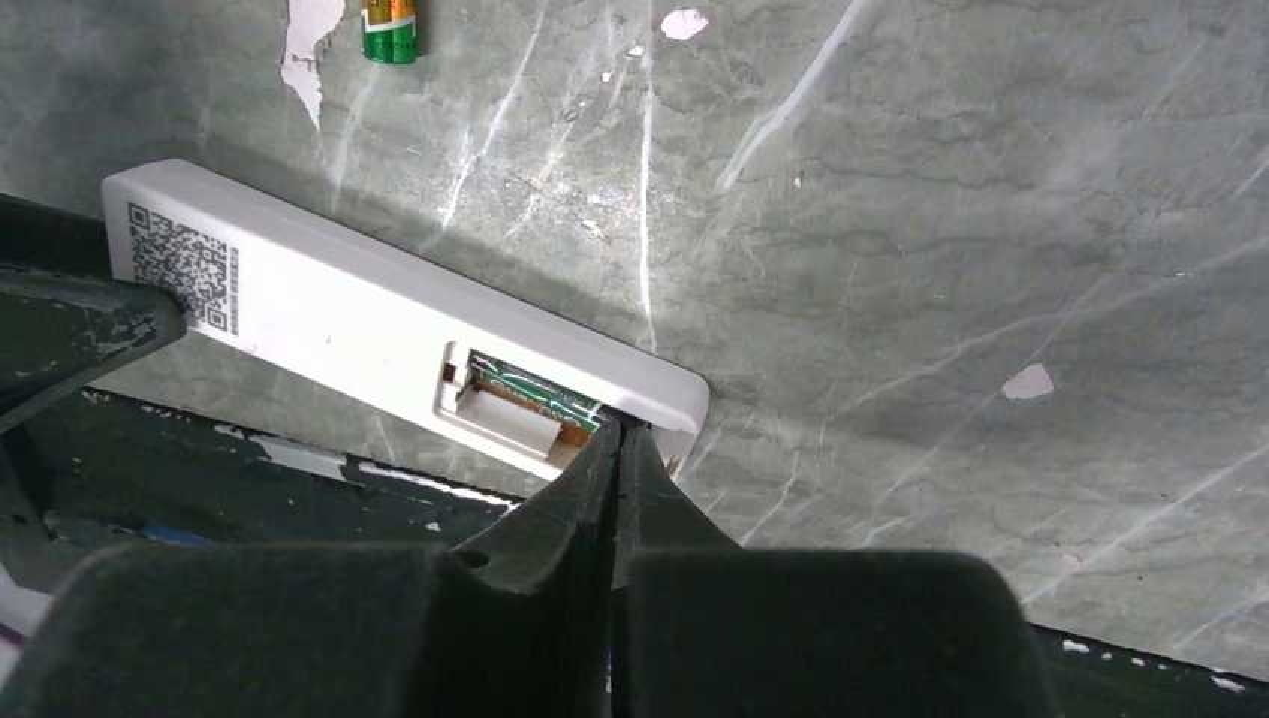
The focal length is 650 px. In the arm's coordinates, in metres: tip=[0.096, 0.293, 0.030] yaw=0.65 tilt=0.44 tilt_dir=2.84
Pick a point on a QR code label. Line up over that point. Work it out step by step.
QR code label: at (183, 261)
Where the gripper would land: (646, 389)
Error right in the picture ≈ -0.105 m
Error up in the picture ≈ 0.036 m
Picture right, in the arm's axes = (cos(yaw), sin(yaw)) = (cos(0.65), sin(0.65)) = (0.796, 0.605)
Picture up, in the arm's axes = (-sin(yaw), cos(yaw)) = (-0.605, 0.796)
Move = error right * picture right + error up * picture up = -0.105 * (0.796, 0.605) + 0.036 * (-0.605, 0.796) = (-0.105, -0.035) m
New position = tip + move = (0.096, 0.293) + (-0.105, -0.035) = (-0.009, 0.258) m
Distance to move = sqrt((-0.105)^2 + (-0.035)^2) = 0.111 m
Lined up already (within 0.02 m)? 0.111 >= 0.02, so no
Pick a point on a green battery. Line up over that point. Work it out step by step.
Green battery: at (394, 48)
Where the gripper would land: (646, 389)
Error right in the picture ≈ -0.049 m
Error up in the picture ≈ 0.080 m
Picture right, in the arm's axes = (cos(yaw), sin(yaw)) = (cos(0.65), sin(0.65)) = (0.796, 0.605)
Picture up, in the arm's axes = (-sin(yaw), cos(yaw)) = (-0.605, 0.796)
Move = error right * picture right + error up * picture up = -0.049 * (0.796, 0.605) + 0.080 * (-0.605, 0.796) = (-0.087, 0.034) m
New position = tip + move = (0.096, 0.293) + (-0.087, 0.034) = (0.009, 0.327) m
Distance to move = sqrt((-0.087)^2 + 0.034^2) = 0.093 m
Lined up already (within 0.02 m)? 0.093 >= 0.02, so no
